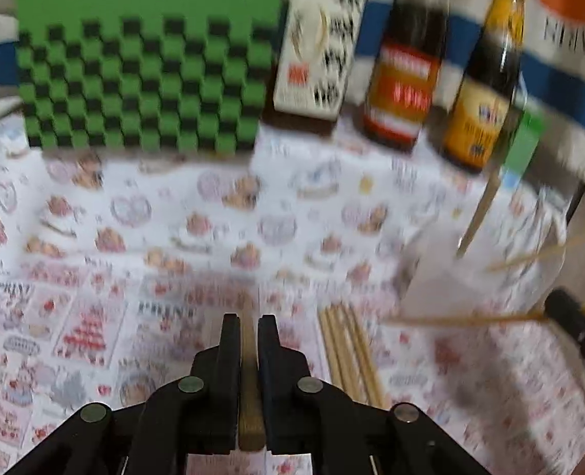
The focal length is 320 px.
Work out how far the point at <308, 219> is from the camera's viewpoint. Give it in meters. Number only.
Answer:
0.288
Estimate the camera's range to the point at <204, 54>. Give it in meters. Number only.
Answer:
0.161
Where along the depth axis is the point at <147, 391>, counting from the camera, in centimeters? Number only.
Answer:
19.3
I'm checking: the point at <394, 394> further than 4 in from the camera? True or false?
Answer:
true
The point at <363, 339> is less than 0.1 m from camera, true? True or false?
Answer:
false
